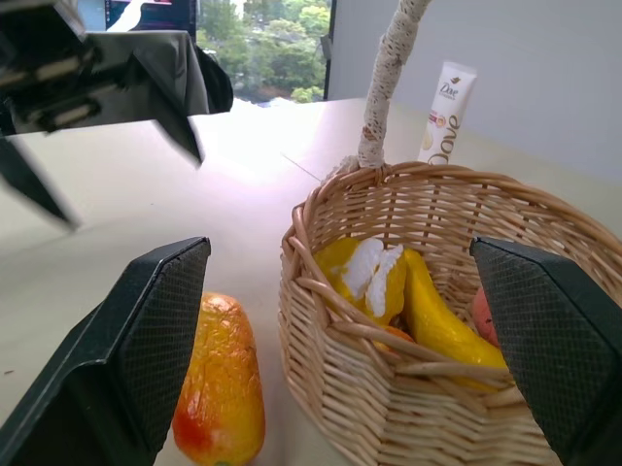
> Would you say pixel (76, 73) is behind pixel (125, 443), depth-wise, from the camera's view?
Yes.
> Is pixel (300, 353) nearer to the point the photo was taken from than pixel (596, 294)?
No.
> Say how much deeper pixel (346, 239) sits than pixel (31, 60). Use inches.
Approximately 3.5 inches.
> Tell me if pixel (313, 355) is beyond 18 inches from the camera.
No.
> From pixel (125, 443), how far is pixel (76, 73) in inches?
Approximately 8.4 inches.
> How much is the distance from pixel (313, 355) to pixel (346, 239) in inches?
Approximately 4.3 inches.
> What distance is there between pixel (300, 353) and pixel (31, 60) in inches?
Approximately 7.9 inches.
